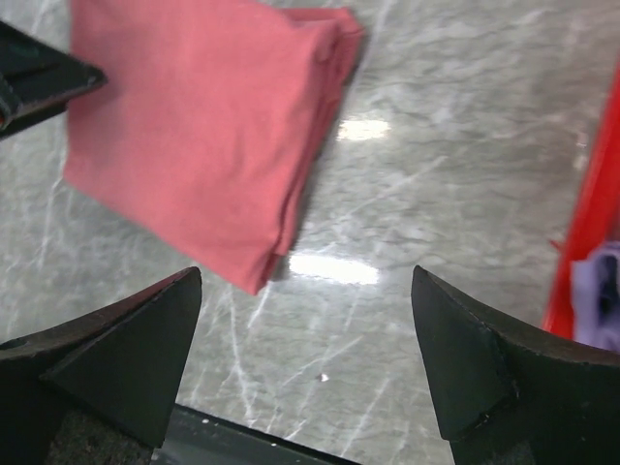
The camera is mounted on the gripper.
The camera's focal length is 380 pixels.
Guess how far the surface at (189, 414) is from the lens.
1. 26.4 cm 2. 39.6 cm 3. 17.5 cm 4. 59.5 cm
2
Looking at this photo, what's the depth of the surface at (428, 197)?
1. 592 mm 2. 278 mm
2
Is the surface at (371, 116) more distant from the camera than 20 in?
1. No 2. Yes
1
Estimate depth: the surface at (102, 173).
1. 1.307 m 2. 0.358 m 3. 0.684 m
2
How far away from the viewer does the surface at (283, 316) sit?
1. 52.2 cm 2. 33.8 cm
2
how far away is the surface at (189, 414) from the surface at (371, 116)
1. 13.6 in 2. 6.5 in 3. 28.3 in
1
